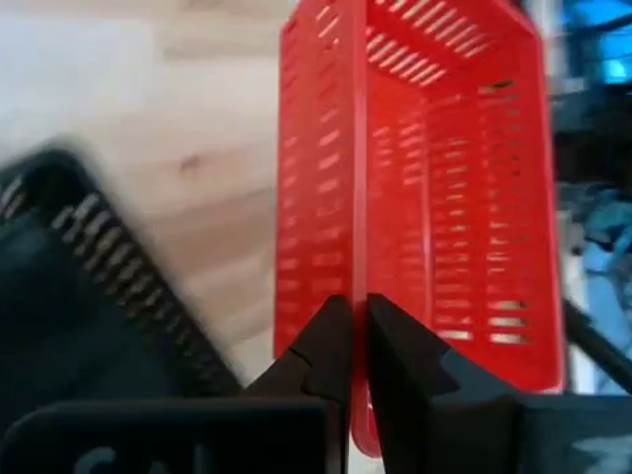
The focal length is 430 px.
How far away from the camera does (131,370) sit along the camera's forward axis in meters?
0.20

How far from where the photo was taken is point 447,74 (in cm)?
19.8

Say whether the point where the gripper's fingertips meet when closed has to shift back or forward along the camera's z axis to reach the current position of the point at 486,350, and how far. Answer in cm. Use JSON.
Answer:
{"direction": "forward", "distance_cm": 7.0}

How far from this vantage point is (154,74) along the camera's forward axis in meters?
0.21

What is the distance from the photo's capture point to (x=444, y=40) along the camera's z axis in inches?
7.08

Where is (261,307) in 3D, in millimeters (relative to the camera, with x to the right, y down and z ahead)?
(-32, 41, 247)

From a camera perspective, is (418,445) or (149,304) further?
(149,304)

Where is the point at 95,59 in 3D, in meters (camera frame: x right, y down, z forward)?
(-0.100, -0.080, 0.191)

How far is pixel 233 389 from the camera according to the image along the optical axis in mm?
199

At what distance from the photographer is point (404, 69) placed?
0.19 m

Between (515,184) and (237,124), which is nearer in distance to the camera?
(515,184)

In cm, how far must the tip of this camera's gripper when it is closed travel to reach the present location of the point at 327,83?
6.5

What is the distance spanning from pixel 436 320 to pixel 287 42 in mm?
131

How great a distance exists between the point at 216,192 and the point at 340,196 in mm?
133

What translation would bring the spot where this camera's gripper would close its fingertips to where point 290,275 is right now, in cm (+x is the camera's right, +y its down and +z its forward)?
(-1.7, -0.8, 2.1)

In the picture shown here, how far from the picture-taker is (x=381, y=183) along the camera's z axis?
0.18 m

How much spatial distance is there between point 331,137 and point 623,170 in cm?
36.8

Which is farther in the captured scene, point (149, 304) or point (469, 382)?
point (149, 304)

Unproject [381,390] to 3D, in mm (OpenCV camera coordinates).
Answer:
(12, 29, 80)

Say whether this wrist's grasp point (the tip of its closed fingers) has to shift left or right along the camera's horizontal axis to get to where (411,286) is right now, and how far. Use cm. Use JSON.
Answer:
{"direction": "right", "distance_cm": 3.2}

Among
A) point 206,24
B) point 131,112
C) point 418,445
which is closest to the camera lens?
point 418,445

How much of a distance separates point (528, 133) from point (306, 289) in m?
0.12

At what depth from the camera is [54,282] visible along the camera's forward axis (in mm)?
179

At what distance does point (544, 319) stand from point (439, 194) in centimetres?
6.9

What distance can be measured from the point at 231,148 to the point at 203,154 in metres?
0.02

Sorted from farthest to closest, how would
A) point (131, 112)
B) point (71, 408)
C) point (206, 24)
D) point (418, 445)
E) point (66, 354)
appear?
point (206, 24) → point (131, 112) → point (66, 354) → point (418, 445) → point (71, 408)

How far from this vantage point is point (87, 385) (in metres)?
0.18
